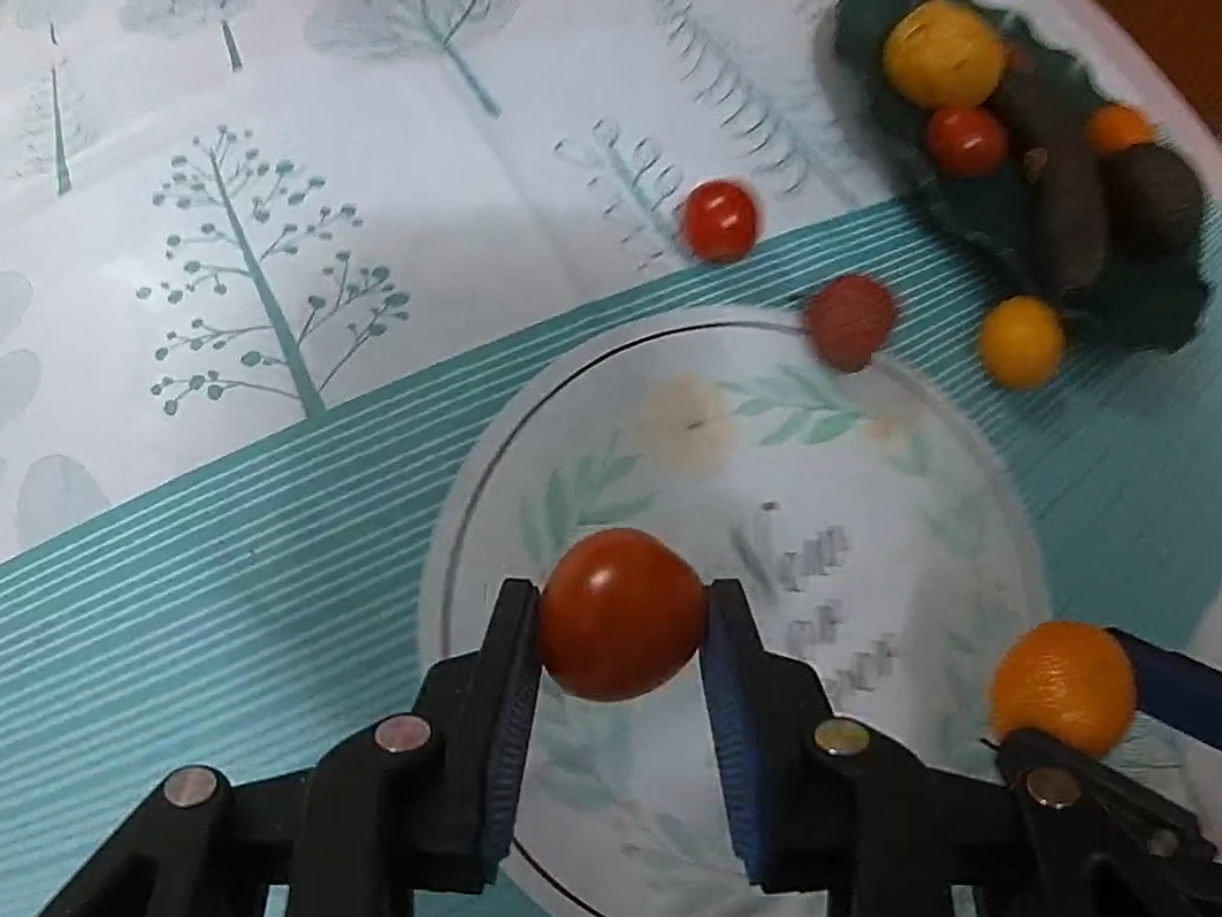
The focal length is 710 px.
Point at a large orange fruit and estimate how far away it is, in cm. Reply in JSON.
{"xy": [1063, 680], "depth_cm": 12.9}
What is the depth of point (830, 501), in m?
0.205
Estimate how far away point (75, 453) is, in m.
0.164
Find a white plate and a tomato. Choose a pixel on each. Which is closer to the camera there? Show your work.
White plate: at (872, 525), depth ≈ 20.5 cm
Tomato: at (623, 608), depth ≈ 11.1 cm
Comparison: 11.1 < 20.5
Closer to the camera: tomato
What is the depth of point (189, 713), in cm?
14.7
